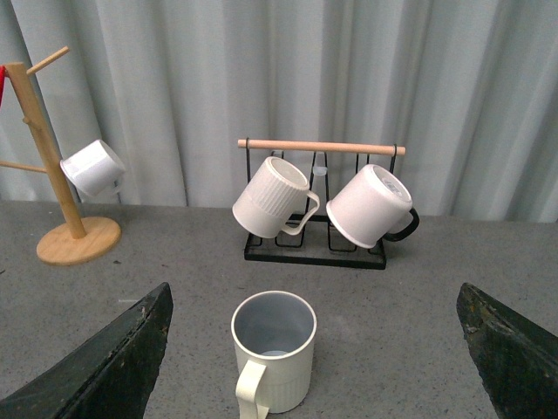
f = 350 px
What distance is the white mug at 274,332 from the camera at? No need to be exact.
16 in

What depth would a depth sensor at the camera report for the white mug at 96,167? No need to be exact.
21 in

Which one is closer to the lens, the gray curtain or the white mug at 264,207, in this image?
the white mug

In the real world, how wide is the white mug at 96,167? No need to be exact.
3 in

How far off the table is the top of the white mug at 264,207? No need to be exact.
6 in

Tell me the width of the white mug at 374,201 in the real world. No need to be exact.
4 in

